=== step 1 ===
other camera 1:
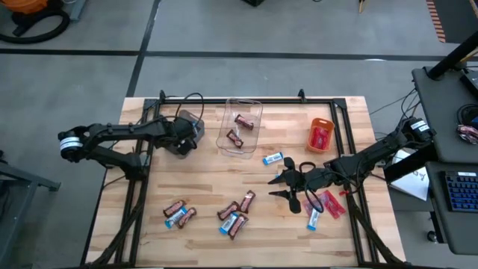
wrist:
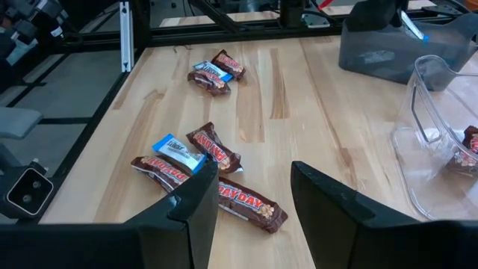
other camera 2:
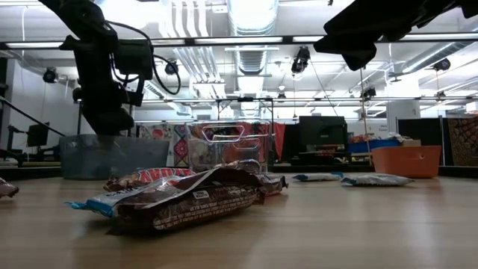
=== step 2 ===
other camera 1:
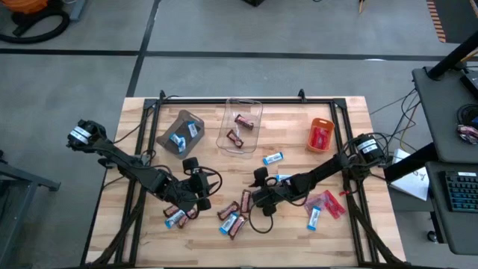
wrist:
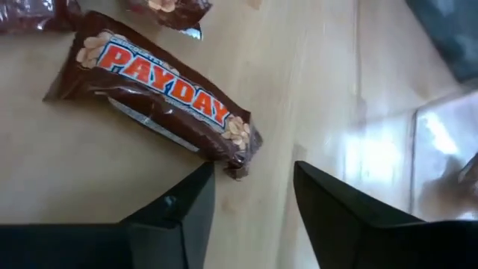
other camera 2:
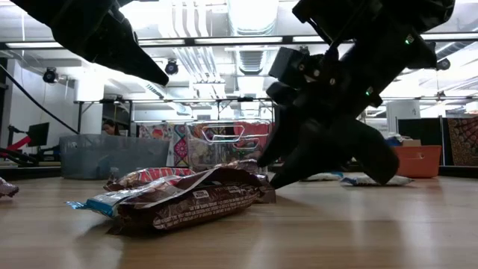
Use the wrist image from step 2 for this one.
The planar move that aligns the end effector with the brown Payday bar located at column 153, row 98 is 43 mm left and 35 mm up.
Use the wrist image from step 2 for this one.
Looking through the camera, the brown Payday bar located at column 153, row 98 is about 93 mm away.
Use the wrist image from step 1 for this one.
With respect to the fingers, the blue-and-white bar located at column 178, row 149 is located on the left.
